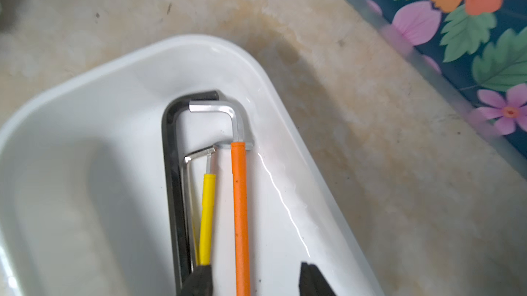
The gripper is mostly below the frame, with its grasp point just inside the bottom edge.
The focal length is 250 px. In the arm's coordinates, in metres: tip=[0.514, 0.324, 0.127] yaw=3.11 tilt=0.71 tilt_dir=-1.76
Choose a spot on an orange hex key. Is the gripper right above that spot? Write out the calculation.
Orange hex key: pixel (240, 228)
Where the gripper would land: (228, 242)
Gap right in the picture ≈ 0.009 m
Gap up in the picture ≈ 0.010 m
Picture right, in the arm's axes = (cos(yaw), sin(yaw)) = (cos(3.11), sin(3.11)) = (-1.000, 0.032)
Picture up, in the arm's axes = (-sin(yaw), cos(yaw)) = (-0.032, -1.000)
Move = gap right × picture right + gap up × picture up = 0.009 × (-1.000, 0.032) + 0.010 × (-0.032, -1.000) = (-0.009, -0.010) m
New position = tip + move = (0.514, 0.324) + (-0.009, -0.010) = (0.505, 0.314) m
Distance to move = √((-0.009)² + (-0.010)²) = 0.013 m
Lined up (within 0.02 m)? 0.013 < 0.02, so yes
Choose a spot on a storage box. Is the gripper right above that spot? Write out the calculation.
Storage box: pixel (77, 190)
Where the gripper would land: (228, 242)
Gap right in the picture ≈ -0.114 m
Gap up in the picture ≈ 0.034 m
Picture right, in the arm's axes = (cos(yaw), sin(yaw)) = (cos(3.11), sin(3.11)) = (-1.000, 0.032)
Picture up, in the arm's axes = (-sin(yaw), cos(yaw)) = (-0.032, -1.000)
Move = gap right × picture right + gap up × picture up = -0.114 × (-1.000, 0.032) + 0.034 × (-0.032, -1.000) = (0.113, -0.038) m
New position = tip + move = (0.514, 0.324) + (0.113, -0.038) = (0.627, 0.286) m
Distance to move = √(0.113² + (-0.038)²) = 0.119 m
Lined up (within 0.02 m)? 0.119 ≥ 0.02, so no
